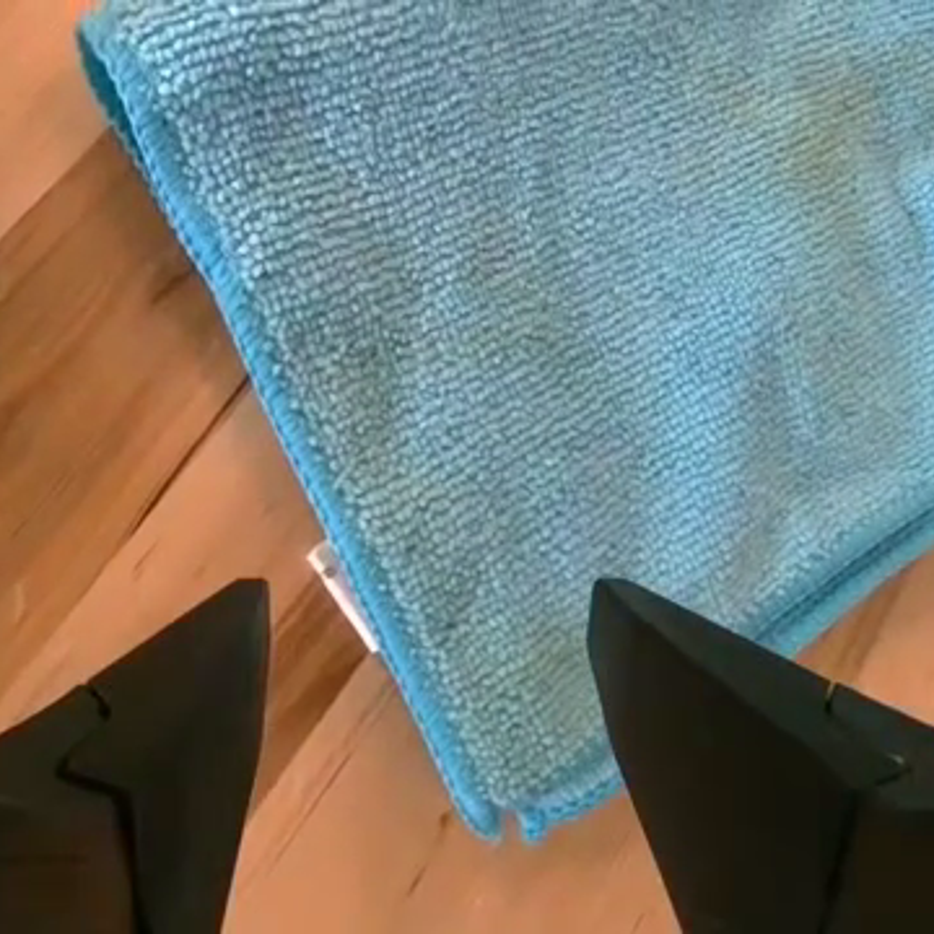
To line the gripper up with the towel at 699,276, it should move 5 cm right and 4 cm up.
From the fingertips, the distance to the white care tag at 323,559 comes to 4 cm.
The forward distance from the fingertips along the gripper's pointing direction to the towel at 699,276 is 7 cm.
